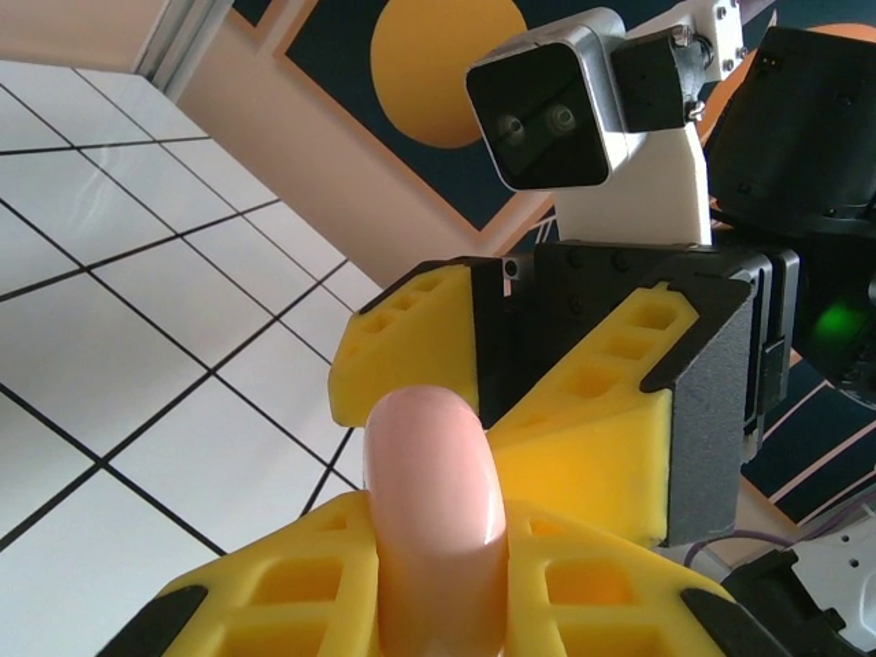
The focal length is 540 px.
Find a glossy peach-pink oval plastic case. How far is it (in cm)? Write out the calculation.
Position in the image: (435, 479)
Opposite edges: (376, 529), (503, 516)
Size in the image = sqrt((503 - 376)^2 + (529 - 516)^2) = 128 px
True size: about 1.8 cm
Distance = focal length * true size / size in the image = 540 * 1.8 / 128 = 7.6 cm
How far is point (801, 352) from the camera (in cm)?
23.6
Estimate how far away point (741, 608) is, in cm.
6.0
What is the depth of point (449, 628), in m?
0.07
